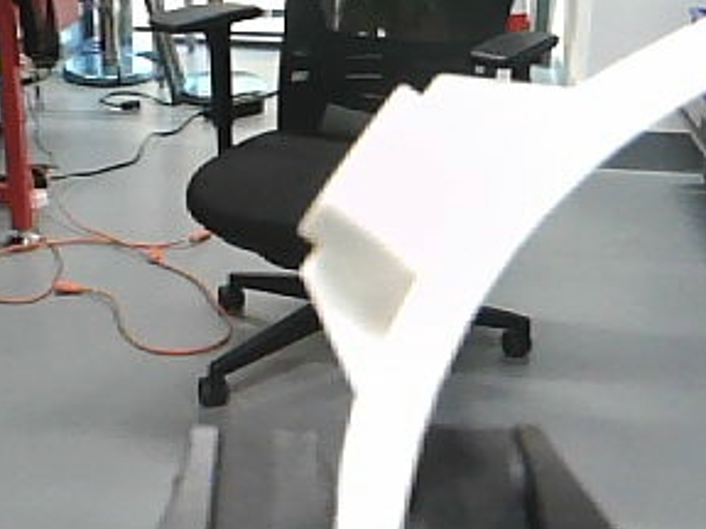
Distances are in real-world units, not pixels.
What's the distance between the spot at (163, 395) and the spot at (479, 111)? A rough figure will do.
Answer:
Around 84 in.
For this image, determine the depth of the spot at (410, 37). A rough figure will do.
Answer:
Around 89 in.
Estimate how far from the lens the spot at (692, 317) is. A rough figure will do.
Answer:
Around 99 in.
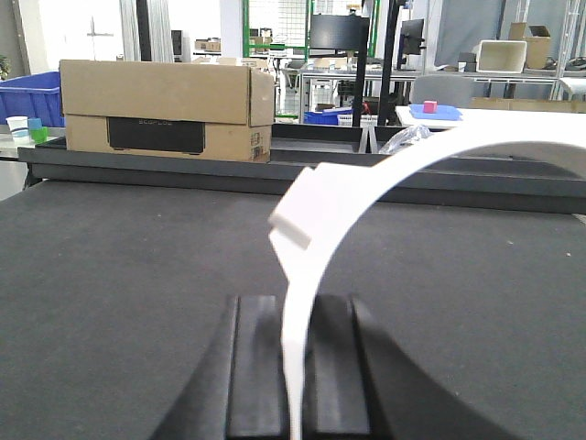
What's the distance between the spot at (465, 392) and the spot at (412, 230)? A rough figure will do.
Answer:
Around 17 in.
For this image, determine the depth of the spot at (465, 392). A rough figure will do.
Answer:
Around 20 in.
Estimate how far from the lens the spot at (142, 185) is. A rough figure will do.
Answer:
Around 44 in.
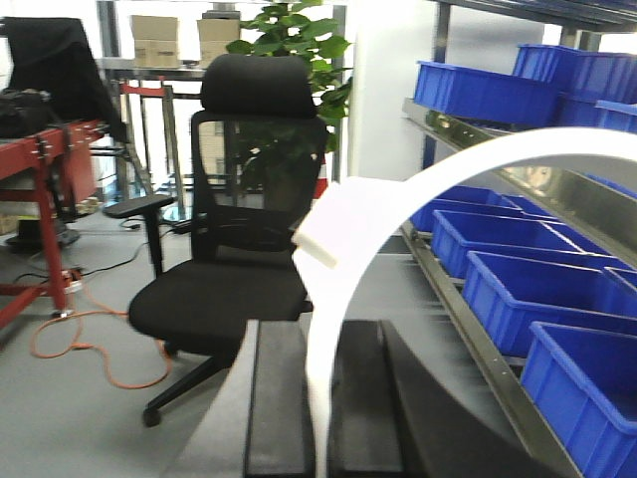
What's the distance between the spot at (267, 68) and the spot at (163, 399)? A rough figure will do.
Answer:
Around 44 in.
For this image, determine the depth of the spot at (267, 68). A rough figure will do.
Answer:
Around 65 in.
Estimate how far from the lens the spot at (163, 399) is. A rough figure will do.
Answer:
Around 61 in.
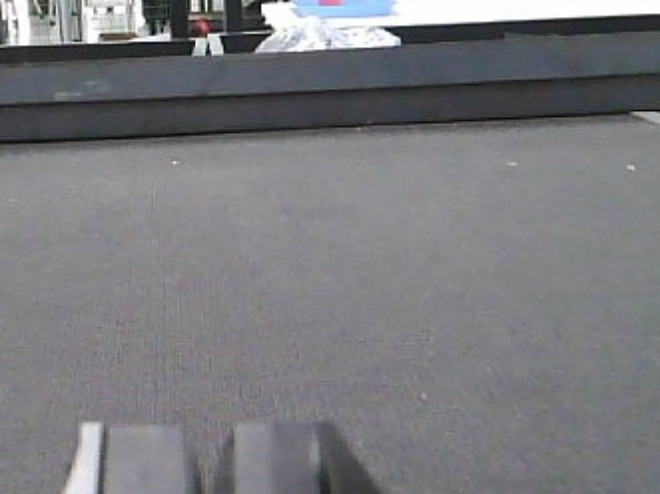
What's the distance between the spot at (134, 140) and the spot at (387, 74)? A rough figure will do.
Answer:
Around 10 in.
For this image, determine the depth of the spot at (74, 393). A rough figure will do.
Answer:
Around 19 in.
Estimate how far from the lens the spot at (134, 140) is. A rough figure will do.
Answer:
Around 39 in.
